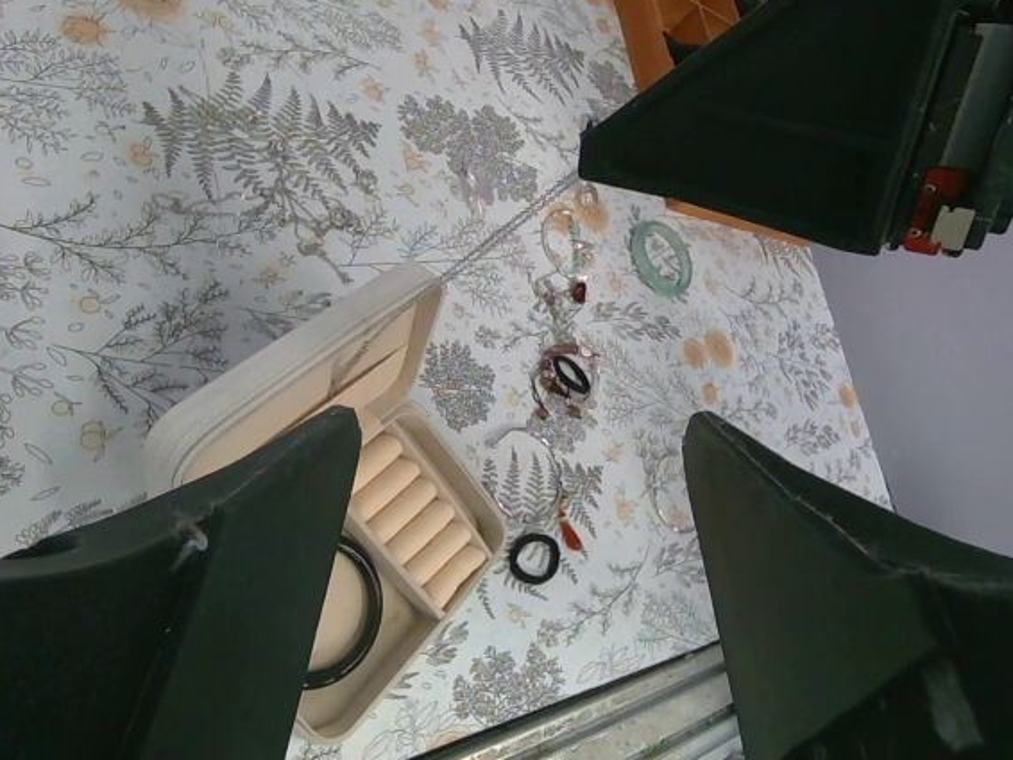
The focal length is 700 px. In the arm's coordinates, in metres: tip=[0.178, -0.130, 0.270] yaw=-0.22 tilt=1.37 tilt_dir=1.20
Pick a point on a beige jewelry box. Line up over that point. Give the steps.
Beige jewelry box: at (281, 385)
Spot straight below the gripper: (202, 563)
Offset right in the image ≈ -0.011 m (as if seen from straight overhead; perspective puts the point's pixel right of the landing spot)
Offset up in the image ≈ 0.053 m
Image right, in the arm's axes = (cos(yaw), sin(yaw)) = (cos(-0.22), sin(-0.22)) = (0.976, -0.218)
Image up, in the arm's axes = (-sin(yaw), cos(yaw)) = (0.218, 0.976)
Move = offset right · image right + offset up · image up = -0.011 · (0.976, -0.218) + 0.053 · (0.218, 0.976) = (0.001, 0.054) m
Goal = tip + move = (0.178, -0.130) + (0.001, 0.054) = (0.179, -0.076) m
Length of the move = √(0.001² + 0.054²) = 0.054 m
Lined up to begin with (within 0.02 m)? 0.054 ≥ 0.02, so no
